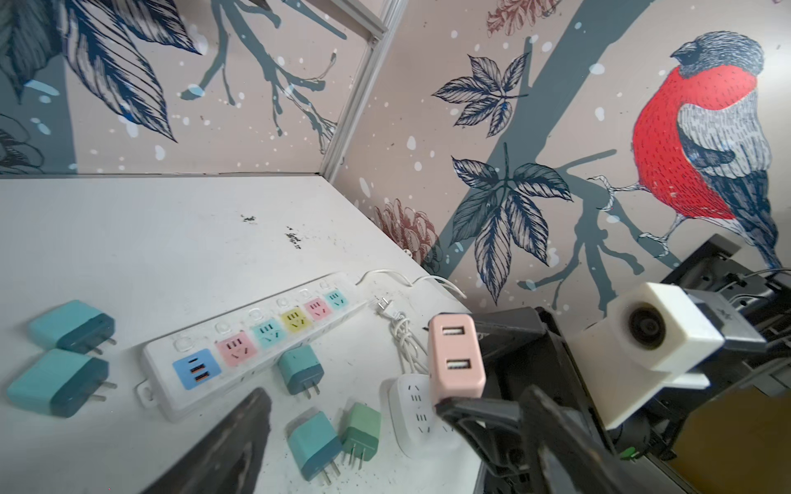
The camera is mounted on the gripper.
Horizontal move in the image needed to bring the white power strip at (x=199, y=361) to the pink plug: right.
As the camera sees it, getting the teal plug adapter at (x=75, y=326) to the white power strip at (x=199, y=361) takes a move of 100mm to the right, 42mm down and 28mm forward.
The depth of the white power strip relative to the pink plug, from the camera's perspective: farther.
